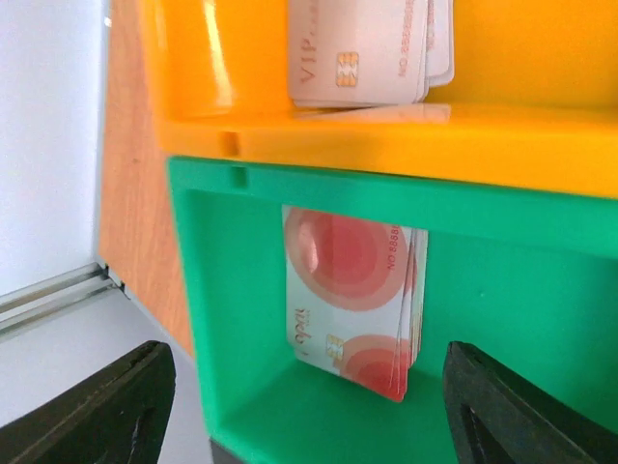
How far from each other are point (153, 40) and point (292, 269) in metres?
0.100

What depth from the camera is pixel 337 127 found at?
0.270ft

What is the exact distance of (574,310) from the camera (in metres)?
0.134

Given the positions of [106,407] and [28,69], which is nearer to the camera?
[106,407]

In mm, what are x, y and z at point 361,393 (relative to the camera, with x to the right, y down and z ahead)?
(25, 73, 167)

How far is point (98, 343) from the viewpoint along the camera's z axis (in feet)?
1.234

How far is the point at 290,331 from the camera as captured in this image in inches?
7.00

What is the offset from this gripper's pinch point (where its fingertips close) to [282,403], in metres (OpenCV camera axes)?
(-0.011, 0.042, 0.068)

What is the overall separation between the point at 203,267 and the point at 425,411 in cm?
10.9

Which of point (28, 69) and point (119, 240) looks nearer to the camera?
point (28, 69)

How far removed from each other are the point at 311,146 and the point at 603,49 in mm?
94

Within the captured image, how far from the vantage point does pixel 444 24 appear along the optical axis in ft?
0.386

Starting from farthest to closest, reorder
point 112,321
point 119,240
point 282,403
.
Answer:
point 112,321, point 119,240, point 282,403

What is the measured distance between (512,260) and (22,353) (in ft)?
1.332

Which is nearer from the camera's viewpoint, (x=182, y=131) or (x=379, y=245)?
(x=182, y=131)

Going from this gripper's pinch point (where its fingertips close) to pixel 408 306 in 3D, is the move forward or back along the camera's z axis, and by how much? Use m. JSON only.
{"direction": "forward", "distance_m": 0.046}

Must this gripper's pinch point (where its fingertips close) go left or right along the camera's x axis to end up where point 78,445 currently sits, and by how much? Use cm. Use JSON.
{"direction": "left", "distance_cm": 3.7}

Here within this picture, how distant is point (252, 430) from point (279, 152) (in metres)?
0.118

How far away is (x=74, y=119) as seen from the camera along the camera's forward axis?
30.4cm

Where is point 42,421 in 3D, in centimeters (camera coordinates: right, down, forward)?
(-4.2, 3.0, 5.9)

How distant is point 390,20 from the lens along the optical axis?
122mm

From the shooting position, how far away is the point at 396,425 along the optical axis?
0.151 m

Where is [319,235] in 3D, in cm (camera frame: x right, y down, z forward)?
(0.5, 0.2, 15.2)

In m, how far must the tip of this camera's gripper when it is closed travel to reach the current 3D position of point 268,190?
0.046

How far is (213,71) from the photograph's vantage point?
122 mm

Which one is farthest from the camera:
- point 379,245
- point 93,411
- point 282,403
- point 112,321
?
point 112,321

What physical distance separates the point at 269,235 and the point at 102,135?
23.5cm
